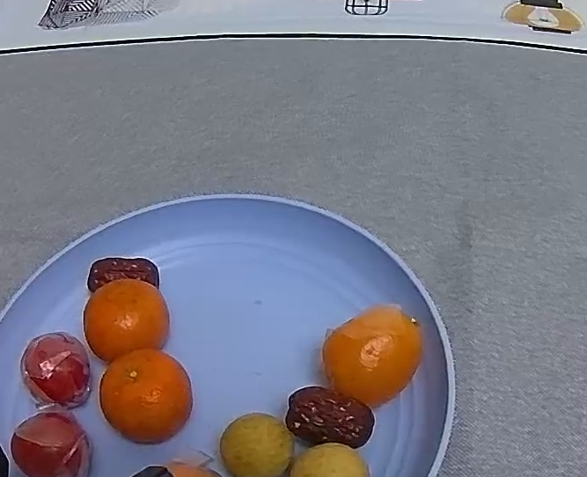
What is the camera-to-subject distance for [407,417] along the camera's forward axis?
24.0 centimetres

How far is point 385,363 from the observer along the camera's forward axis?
0.788ft

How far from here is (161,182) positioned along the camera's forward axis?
370 millimetres

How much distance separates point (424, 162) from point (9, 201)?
24.3 centimetres

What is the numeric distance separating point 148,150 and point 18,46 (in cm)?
21.1

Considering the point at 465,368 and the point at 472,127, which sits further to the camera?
the point at 472,127

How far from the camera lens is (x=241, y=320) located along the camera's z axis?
29.2cm

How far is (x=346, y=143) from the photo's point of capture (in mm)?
379

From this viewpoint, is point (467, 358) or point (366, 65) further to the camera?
point (366, 65)

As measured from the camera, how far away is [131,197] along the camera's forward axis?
36.3cm

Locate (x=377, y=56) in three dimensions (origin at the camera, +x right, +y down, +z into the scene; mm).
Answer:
(55, -126, 443)

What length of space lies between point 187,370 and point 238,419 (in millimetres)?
47

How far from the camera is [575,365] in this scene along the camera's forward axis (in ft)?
0.86

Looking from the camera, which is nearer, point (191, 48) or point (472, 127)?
point (472, 127)

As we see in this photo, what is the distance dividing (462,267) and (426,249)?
0.066ft

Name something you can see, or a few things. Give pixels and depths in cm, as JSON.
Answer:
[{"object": "dark red date", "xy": [122, 272], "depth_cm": 29.3}, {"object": "pale blue plate", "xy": [311, 248], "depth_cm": 30.6}]

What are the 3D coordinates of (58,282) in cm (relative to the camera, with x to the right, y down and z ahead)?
(-11.1, 1.8, 29.8)

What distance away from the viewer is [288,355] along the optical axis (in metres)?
0.28
